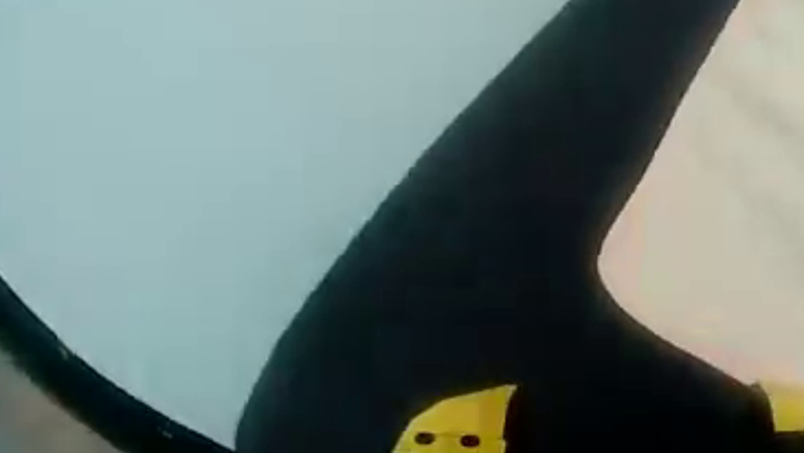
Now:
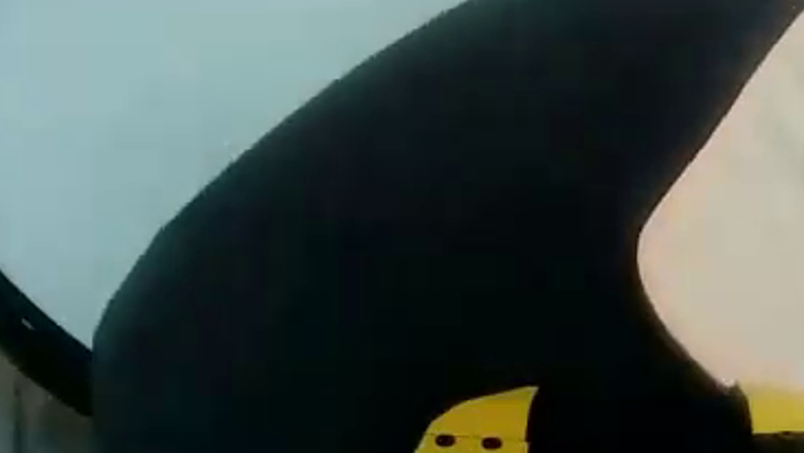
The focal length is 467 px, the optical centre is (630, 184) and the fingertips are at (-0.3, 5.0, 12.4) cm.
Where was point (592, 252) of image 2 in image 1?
[558, 273]
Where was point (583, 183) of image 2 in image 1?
[547, 221]
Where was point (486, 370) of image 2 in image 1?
[469, 375]
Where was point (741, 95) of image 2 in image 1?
[672, 122]
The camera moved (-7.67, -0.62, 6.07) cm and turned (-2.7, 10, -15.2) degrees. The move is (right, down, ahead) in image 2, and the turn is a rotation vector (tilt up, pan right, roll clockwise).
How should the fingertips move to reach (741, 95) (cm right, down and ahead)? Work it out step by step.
Match in image 1: (672, 122)
Lens distortion: small
Without the rotation = (672, 122) rotated by (2.7, -10, 15.2) degrees = (609, 102)
Disparity in x = 609 - 741 = -132 px
Pixels from centre = 609 - 630 = -21 px
Depth = (focal length × move right - pixels from centre × move ahead) / disparity = (467 × (-7.67) - (-21) × 6.07) / (-132) = (-3581.89 - (-127.47)) / (-132) = -3454.42 / (-132) = 26.2 cm
Right of the camera ≈ 6.4 cm
Down from the camera ≈ -5.1 cm
From the fingertips = (right, down, depth) - fingertips = (6.4, -5.1, 26.2) - (-0.3, 5.0, 12.4) = (6.7, -10.1, 13.8) cm
Between the fingers? no
